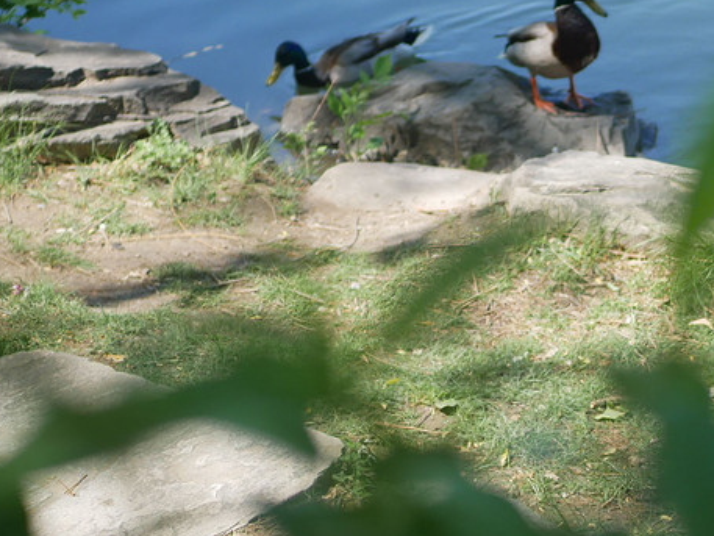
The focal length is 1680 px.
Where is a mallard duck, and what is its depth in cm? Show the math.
Pixel: (342, 57)
Opposite edges: (266, 82), (435, 28)
Apparent span = √((435 - 266)² + (82 - 28)²) = 177 px
Actual span ≈ 47.0 cm
Depth = focal length · actual span / apparent span = 1680 · 47.0 / 177 = 446.1 cm
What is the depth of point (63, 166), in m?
3.067
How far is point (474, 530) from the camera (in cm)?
84.9
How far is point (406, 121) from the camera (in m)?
3.908
